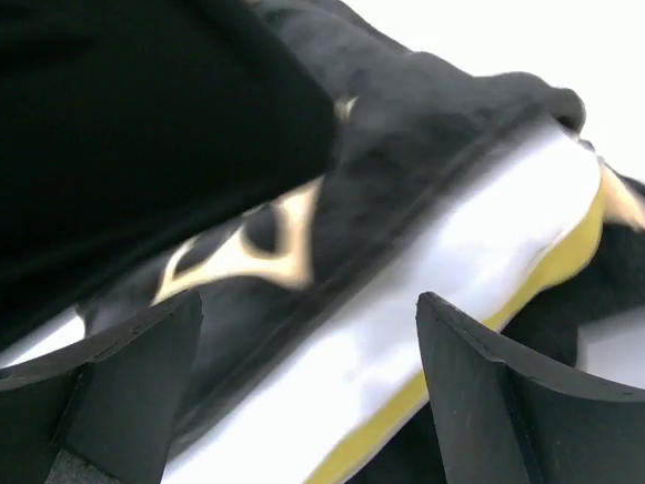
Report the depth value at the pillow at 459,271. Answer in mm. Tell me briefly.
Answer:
From the lens, the pillow at 459,271 is about 211 mm away.
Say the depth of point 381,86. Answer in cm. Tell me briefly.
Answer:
From the viewpoint of this photo, point 381,86 is 27 cm away.
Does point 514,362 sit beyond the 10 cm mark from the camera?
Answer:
no
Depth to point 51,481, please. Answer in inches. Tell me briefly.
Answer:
Point 51,481 has a depth from the camera of 3 in.
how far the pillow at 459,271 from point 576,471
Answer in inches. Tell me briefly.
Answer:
The pillow at 459,271 and point 576,471 sit about 6 in from each other.
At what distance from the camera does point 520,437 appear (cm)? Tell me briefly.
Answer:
In this image, the depth of point 520,437 is roughly 7 cm.
